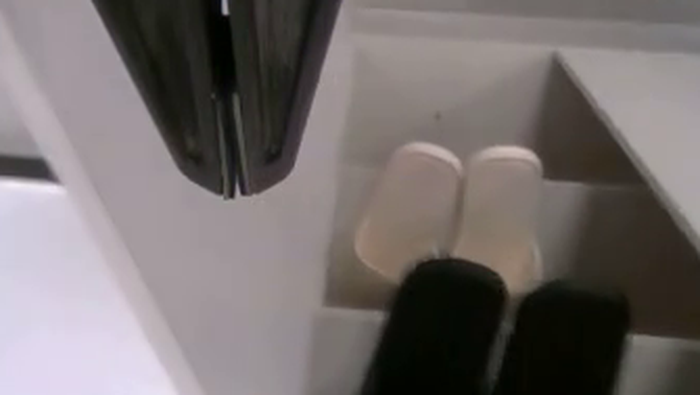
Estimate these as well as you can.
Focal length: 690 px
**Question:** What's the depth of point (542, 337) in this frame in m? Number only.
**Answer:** 0.480

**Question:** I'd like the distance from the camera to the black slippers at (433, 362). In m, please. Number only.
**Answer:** 0.482

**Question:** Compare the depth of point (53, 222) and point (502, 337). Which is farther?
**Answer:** point (53, 222)

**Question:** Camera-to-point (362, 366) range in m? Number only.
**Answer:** 0.509

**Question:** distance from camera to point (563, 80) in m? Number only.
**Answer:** 0.868

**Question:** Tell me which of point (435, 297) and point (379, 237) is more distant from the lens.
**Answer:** point (379, 237)

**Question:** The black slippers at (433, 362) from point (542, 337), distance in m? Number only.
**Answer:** 0.074

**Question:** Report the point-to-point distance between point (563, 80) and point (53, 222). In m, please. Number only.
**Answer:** 0.681

